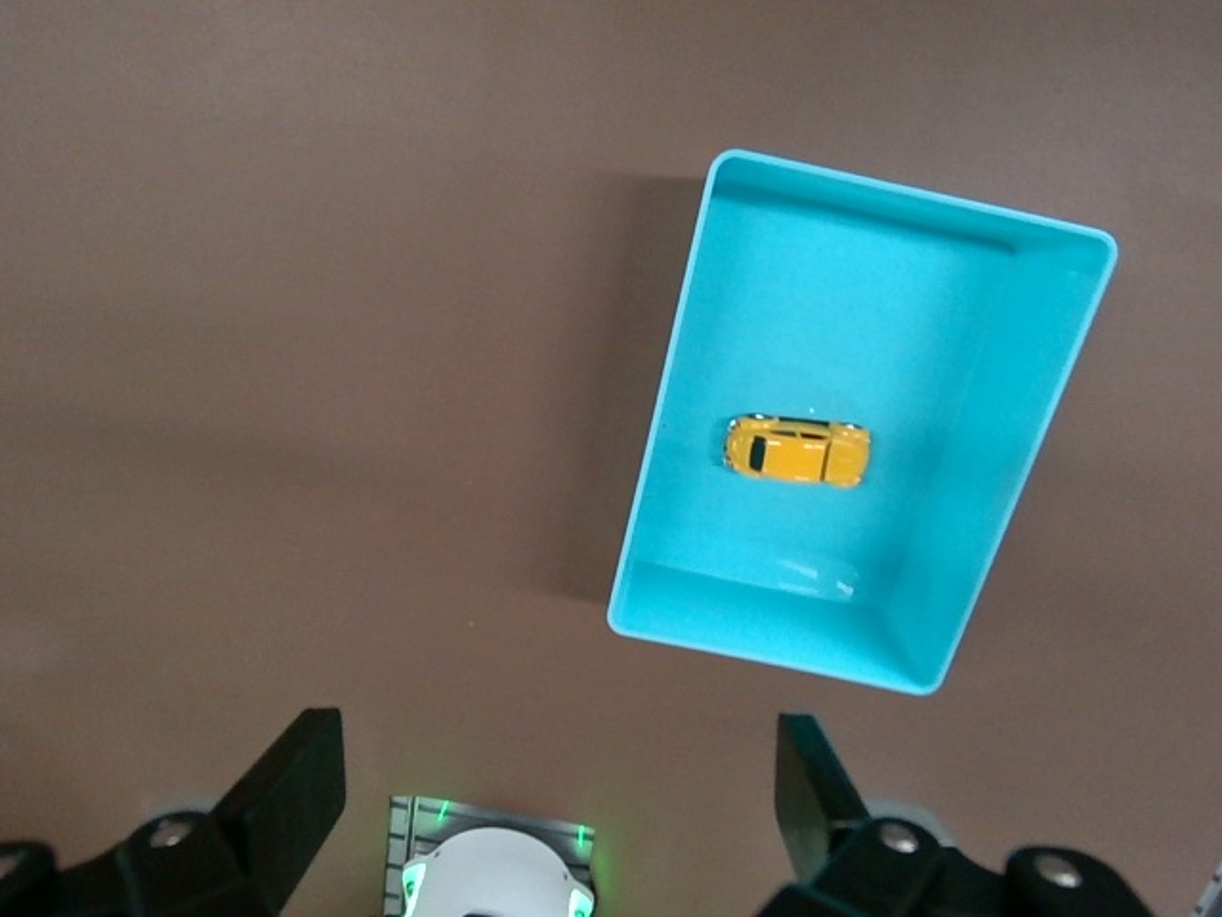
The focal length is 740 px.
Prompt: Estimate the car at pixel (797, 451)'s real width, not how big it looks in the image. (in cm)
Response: 4.5

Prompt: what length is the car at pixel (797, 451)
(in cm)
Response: 10.5

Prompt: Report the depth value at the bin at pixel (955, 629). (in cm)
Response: 49.7

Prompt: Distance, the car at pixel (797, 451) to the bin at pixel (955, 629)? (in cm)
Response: 16.0

